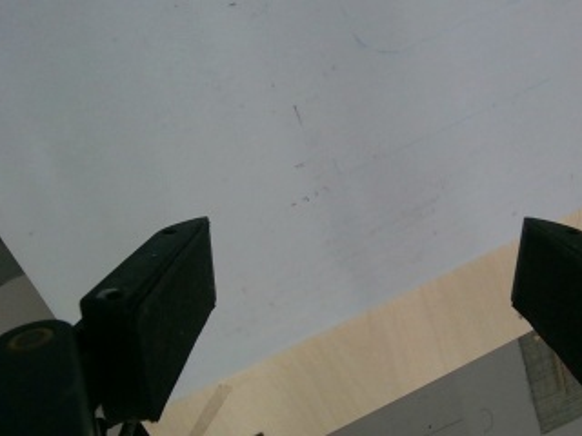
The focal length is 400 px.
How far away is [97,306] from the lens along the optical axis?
6.9 centimetres

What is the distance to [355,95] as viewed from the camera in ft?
1.009

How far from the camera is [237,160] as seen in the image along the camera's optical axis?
1.016 feet

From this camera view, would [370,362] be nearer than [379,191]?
No

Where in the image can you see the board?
[260,137]

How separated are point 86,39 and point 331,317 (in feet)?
0.928

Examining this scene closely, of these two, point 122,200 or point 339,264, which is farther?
point 339,264

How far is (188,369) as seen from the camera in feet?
1.148

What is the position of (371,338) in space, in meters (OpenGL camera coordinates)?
(0.078, -0.116, -0.372)

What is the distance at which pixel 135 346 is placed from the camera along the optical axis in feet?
0.229

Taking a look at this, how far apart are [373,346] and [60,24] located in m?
0.357

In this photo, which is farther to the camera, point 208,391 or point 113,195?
point 208,391

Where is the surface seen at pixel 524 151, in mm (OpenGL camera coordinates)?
(209, 60, -335)

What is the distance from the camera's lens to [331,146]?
12.41 inches

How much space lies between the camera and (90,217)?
0.308 m

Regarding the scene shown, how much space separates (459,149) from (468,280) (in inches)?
5.08

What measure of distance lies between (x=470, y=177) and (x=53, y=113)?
0.327 m

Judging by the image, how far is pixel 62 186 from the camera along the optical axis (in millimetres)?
301
